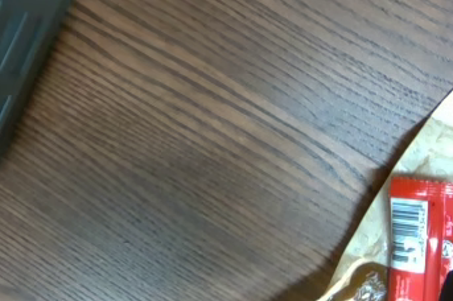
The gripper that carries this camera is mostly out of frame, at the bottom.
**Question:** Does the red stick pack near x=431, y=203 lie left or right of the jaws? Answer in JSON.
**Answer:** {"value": "right"}

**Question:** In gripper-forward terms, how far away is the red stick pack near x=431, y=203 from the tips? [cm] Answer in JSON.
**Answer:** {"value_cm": 9.1}

